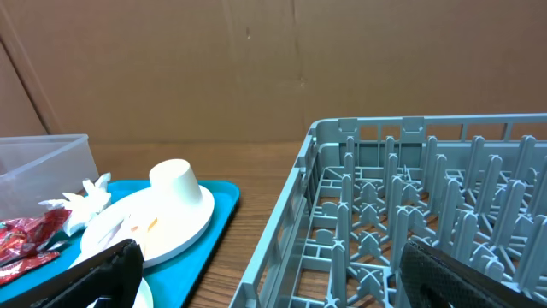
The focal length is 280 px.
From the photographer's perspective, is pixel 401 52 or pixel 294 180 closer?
pixel 294 180

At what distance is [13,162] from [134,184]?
380 mm

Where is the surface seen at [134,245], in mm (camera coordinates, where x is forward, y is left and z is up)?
(92, 46, -31)

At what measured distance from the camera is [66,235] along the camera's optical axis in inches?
16.46

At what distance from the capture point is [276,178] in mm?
506

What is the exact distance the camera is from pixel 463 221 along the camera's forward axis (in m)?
0.257

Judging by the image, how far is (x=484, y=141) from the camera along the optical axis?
38.2cm

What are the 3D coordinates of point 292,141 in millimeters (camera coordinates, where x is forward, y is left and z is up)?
(650, -51, 26)

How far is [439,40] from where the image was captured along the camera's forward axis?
1.600ft

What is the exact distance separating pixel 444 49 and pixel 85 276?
1.951 feet

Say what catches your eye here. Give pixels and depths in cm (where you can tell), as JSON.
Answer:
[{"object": "clear tub", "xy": [43, 162]}, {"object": "cup", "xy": [171, 184], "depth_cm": 36.9}]

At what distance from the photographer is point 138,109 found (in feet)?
2.396

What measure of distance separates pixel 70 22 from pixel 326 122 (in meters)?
0.673

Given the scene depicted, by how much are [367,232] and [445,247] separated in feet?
0.271

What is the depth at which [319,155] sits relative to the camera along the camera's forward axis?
0.445 meters

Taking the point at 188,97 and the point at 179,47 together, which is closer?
the point at 179,47

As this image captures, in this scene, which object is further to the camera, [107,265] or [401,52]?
[401,52]

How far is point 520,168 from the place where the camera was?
13.54 inches
